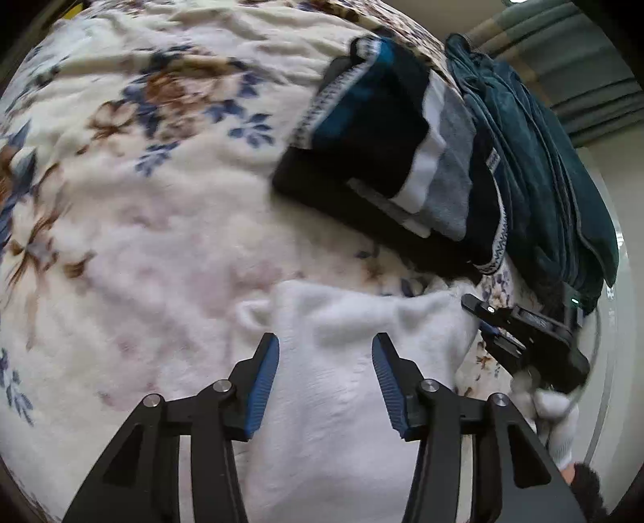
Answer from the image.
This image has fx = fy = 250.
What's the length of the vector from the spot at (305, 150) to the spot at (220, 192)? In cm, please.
About 7.2 cm.
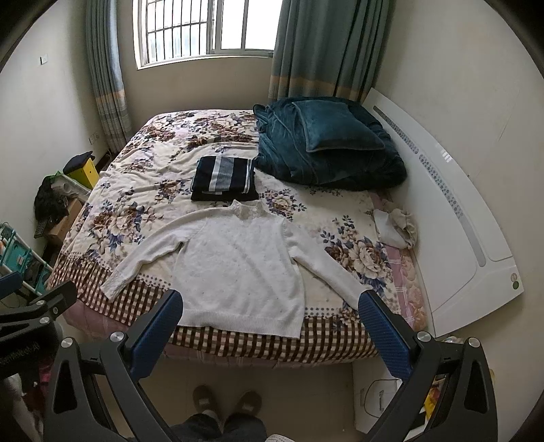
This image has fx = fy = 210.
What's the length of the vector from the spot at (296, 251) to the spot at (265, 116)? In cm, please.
About 101.1 cm.
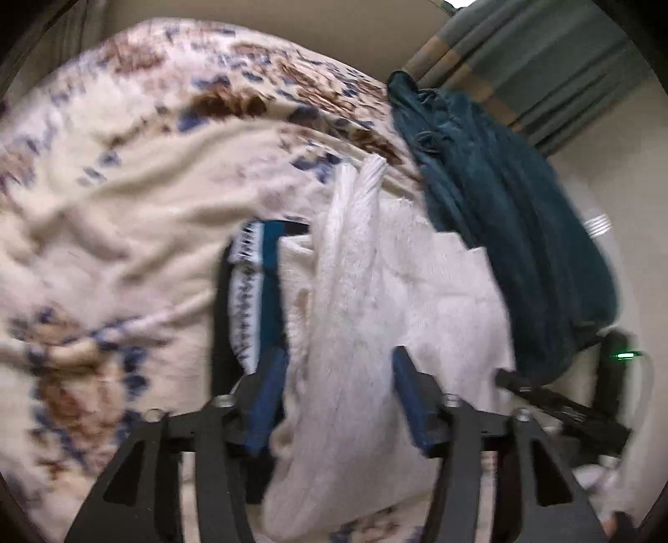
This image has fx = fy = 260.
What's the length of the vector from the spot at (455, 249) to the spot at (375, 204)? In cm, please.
About 10.4 cm.
